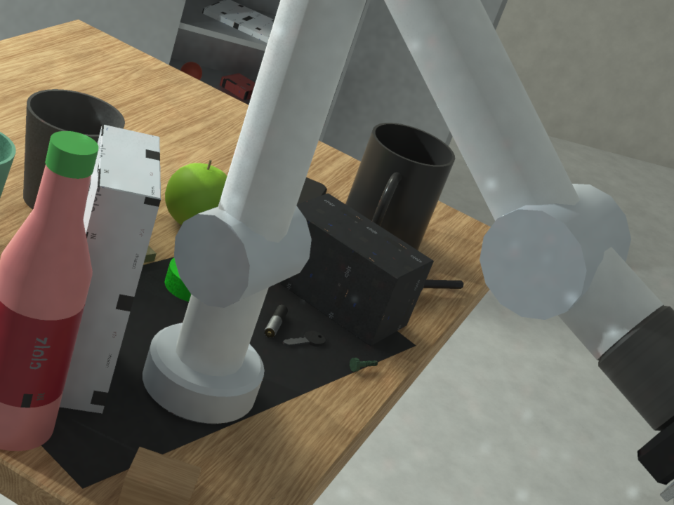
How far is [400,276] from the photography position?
1024 millimetres

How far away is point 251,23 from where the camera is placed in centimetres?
287.8

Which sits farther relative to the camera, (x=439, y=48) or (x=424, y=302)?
(x=424, y=302)

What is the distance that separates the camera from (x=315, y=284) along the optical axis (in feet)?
3.526

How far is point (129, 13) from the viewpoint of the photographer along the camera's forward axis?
2731 millimetres

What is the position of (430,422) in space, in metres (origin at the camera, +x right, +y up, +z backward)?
(0.194, -0.356, -2.398)

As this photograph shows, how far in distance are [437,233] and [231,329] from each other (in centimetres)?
47.9

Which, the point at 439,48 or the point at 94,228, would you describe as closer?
the point at 439,48

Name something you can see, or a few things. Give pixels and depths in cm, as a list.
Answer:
- mug (401,180): 116.9 cm
- bottle (44,294): 73.6 cm

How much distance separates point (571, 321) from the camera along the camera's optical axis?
713mm

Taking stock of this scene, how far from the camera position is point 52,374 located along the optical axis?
2.553 feet

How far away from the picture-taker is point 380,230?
1.088 meters

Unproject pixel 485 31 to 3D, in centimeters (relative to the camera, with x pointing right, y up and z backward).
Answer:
(9.2, 13.7, -70.8)

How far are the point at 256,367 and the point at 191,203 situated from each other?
0.794 feet

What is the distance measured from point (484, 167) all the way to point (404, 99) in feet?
6.547

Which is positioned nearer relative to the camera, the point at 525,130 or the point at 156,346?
the point at 525,130

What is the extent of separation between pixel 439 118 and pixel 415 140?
136.3 cm

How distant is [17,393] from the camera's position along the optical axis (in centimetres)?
77.5
